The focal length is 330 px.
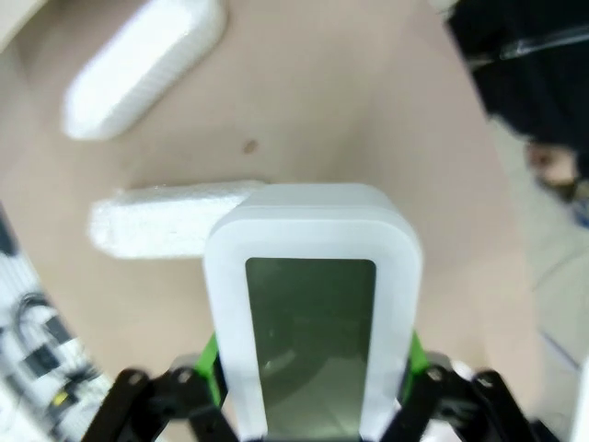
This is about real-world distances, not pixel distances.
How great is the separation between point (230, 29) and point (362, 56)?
136 millimetres

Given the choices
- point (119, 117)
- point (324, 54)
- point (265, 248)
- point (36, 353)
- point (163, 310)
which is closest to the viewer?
point (265, 248)

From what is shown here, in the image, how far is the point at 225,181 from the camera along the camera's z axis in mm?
333

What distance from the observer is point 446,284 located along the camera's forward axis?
0.363 meters

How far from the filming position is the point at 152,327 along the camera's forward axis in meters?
0.383

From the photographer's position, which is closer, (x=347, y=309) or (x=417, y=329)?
(x=347, y=309)

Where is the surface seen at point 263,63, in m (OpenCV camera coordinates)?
(-0.030, -0.163, 0.301)

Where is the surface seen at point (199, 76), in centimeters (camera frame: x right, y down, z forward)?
(-9.6, -15.3, 30.4)

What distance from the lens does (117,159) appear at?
32.7 centimetres

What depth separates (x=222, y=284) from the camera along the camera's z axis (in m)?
0.094

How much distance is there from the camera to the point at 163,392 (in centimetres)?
8.8

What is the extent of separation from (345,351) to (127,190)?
1.056 ft

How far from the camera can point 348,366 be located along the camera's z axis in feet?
0.328

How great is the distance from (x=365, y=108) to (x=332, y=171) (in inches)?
2.88

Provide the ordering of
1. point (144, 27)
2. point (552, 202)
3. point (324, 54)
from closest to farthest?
point (144, 27), point (324, 54), point (552, 202)

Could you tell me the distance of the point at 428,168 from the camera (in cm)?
32.8

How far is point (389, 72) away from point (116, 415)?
34.3cm

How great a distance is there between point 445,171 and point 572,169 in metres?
0.271

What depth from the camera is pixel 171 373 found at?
98 millimetres

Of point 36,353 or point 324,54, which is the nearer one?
point 324,54

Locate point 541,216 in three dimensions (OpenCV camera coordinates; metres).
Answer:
(1.191, -0.055, 1.288)

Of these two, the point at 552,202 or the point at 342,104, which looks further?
the point at 552,202

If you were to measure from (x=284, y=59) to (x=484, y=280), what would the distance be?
13.49 inches
